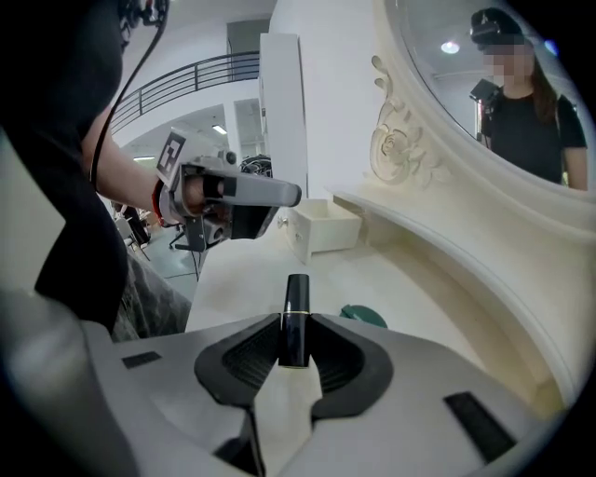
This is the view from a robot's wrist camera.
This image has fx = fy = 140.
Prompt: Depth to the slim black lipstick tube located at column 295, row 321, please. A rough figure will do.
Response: 4 inches

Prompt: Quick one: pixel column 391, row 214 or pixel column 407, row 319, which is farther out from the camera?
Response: pixel column 391, row 214

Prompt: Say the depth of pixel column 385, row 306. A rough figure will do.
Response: 6 inches

